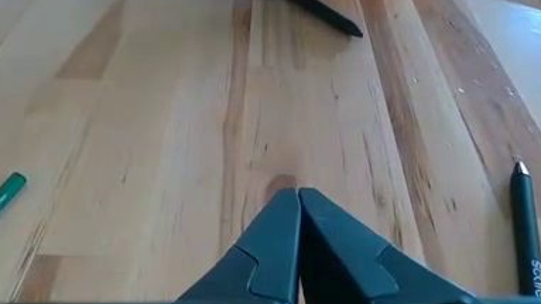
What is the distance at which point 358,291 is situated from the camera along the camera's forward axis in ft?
0.205

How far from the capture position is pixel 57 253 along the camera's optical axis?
206 mm

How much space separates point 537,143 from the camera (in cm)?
26.4

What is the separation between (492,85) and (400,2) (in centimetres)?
11.3

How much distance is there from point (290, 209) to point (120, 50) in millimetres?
261

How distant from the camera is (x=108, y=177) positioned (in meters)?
0.237

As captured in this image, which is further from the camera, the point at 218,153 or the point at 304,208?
the point at 218,153

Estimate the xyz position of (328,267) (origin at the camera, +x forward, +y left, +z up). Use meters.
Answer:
(0.077, -0.009, -0.019)

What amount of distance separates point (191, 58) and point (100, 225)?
0.138m

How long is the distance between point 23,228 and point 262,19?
220mm

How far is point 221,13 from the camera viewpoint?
0.351m

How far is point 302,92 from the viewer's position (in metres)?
0.289

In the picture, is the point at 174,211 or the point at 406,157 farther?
the point at 406,157

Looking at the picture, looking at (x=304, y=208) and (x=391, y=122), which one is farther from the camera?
(x=391, y=122)

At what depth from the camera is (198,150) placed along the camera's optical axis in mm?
252

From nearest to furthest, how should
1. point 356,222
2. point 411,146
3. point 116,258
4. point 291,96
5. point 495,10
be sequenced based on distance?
1. point 356,222
2. point 116,258
3. point 411,146
4. point 291,96
5. point 495,10

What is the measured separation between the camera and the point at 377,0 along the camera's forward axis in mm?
372

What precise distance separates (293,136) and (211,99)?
58 millimetres

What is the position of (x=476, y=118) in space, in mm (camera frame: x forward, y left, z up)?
(278, -124, 21)

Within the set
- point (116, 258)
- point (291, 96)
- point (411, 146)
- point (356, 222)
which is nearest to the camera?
point (356, 222)

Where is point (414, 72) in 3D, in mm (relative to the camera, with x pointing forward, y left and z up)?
(307, -96, 53)

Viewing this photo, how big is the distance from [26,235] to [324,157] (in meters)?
0.152

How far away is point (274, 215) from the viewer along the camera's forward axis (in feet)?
0.291
